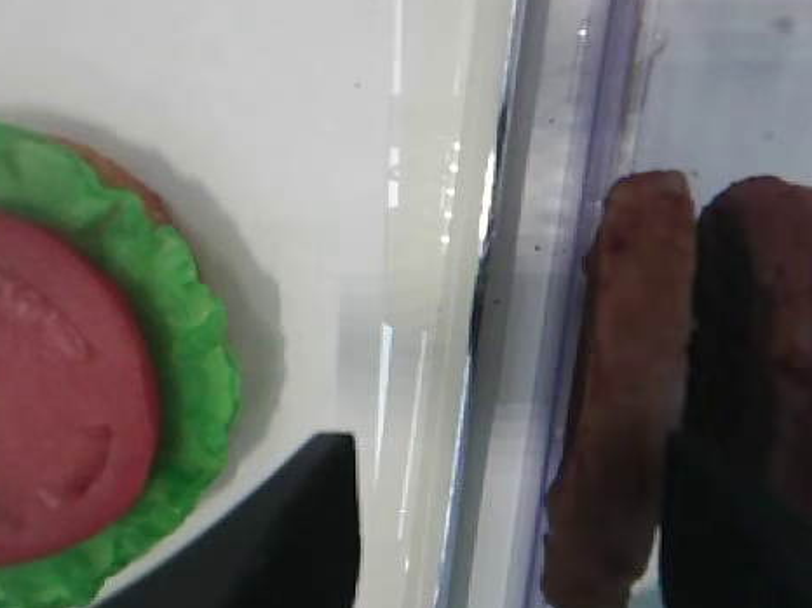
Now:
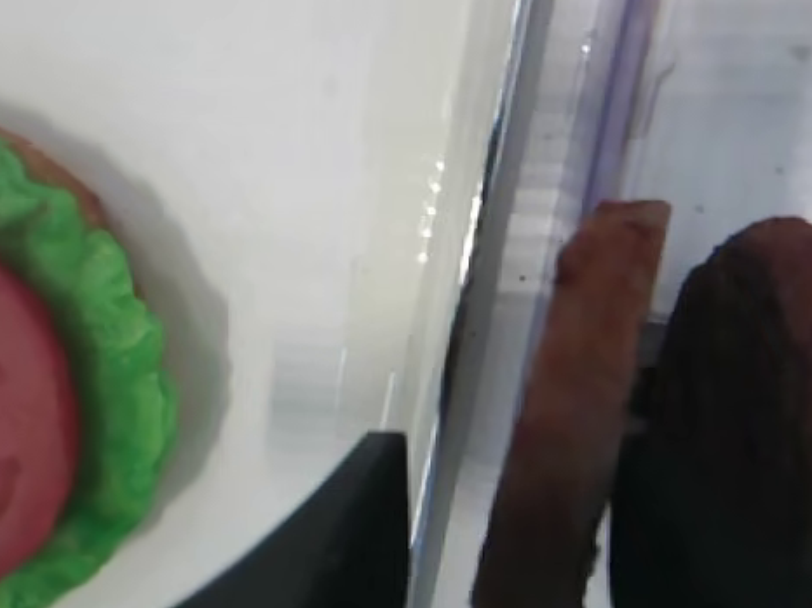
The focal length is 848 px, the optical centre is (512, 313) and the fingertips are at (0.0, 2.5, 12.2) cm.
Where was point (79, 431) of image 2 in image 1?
[160, 399]
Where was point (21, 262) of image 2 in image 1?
[101, 256]
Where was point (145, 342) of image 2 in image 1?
[210, 320]
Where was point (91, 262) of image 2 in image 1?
[159, 253]
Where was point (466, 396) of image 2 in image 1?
[494, 354]
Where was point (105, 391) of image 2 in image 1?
[179, 364]
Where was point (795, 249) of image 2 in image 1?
[765, 204]
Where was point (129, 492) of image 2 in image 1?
[206, 450]
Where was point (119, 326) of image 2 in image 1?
[187, 308]
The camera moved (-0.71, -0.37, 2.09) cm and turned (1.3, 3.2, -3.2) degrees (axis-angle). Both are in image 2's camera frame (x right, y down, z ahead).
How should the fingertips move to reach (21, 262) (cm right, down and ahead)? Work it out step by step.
Same point in image 1: (101, 256)
Lens distortion: small
With the camera's turn undone = (101, 256) rotated by (-1.3, -3.2, 3.2) degrees = (45, 249)
Shift in x = 45 - 21 = 24 px
Pixels from centre = 45 - 512 = -467 px
Depth = (focal length × move right - pixels from centre × move ahead) / shift = (848 × (-0.71) - (-467) × 2.09) / 24 = (-602.08 - (-976.03)) / 24 = 373.95 / 24 = 15.6 cm
Right of the camera = (x - centre x) × depth / focal length = (21 - 512) × 15.6 / 848 = -9.0 cm
Down from the camera = (y - centre y) × depth / focal length = (262 - 313) × 15.6 / 848 = -0.9 cm
Offset = (right, down, depth) - fingertips = (-9.0, -0.9, 15.6) - (0.0, 2.5, 12.2) = (-9.0, -3.4, 3.4) cm
Is that point where the fingertips would close? no
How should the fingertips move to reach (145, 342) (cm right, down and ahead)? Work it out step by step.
Same point in image 1: (210, 320)
Lens distortion: small
With the camera's turn undone = (210, 320) rotated by (-1.3, -3.2, 3.2) degrees = (155, 321)
Shift in y = 321 - 342 = -21 px
Pixels from centre = 321 - 313 = 8 px
Depth = (focal length × move down - pixels from centre × move ahead) / shift = (848 × (-0.37) - 8 × 2.09) / (-21) = (-313.76 - 16.72) / (-21) = -330.48 / (-21) = 15.7 cm
Right of the camera = (x - centre x) × depth / focal length = (145 - 512) × 15.7 / 848 = -6.8 cm
Down from the camera = (y - centre y) × depth / focal length = (342 - 313) × 15.7 / 848 = 0.5 cm
Offset = (right, down, depth) - fingertips = (-6.8, 0.5, 15.7) - (0.0, 2.5, 12.2) = (-6.8, -2.0, 3.5) cm
Is that point where the fingertips would close? no
